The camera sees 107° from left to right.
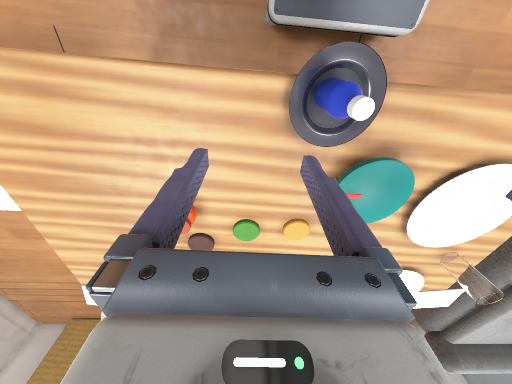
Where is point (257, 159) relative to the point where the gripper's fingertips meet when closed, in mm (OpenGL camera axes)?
(4, 44, -254)

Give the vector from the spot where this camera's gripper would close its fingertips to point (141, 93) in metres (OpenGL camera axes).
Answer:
(-0.204, 0.149, -0.175)

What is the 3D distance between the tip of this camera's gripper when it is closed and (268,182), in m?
0.29

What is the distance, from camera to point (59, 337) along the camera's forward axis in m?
2.22

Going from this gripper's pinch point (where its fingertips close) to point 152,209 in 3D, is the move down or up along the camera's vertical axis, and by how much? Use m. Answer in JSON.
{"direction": "down", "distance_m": 0.035}

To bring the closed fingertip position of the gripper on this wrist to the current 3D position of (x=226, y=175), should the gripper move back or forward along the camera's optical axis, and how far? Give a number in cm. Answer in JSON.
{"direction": "forward", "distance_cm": 27.5}

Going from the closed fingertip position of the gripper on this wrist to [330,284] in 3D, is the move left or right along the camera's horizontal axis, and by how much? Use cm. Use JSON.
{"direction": "right", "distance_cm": 2.2}

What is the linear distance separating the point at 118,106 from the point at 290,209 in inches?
16.86

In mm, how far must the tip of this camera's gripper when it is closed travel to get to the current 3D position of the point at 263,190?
303

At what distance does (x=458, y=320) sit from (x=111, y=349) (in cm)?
244.9

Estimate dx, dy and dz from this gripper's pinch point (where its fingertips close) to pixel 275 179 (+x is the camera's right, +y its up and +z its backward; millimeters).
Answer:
(46, 2, -284)

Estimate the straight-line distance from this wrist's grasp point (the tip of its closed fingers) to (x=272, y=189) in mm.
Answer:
304

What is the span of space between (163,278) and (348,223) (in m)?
0.08

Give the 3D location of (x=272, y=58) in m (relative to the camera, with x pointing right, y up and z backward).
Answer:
(0.080, 0.645, -0.924)

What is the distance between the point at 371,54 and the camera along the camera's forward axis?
0.30 meters

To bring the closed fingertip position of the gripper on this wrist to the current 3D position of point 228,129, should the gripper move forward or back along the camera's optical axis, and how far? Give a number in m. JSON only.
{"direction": "forward", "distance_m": 0.215}

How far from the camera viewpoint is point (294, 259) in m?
0.06

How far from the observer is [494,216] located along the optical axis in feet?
1.69

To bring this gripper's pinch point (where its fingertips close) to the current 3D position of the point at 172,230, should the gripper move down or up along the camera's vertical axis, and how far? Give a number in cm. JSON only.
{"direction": "down", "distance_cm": 4.5}

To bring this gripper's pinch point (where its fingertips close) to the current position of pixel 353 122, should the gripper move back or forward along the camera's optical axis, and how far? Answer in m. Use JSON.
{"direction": "forward", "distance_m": 0.201}
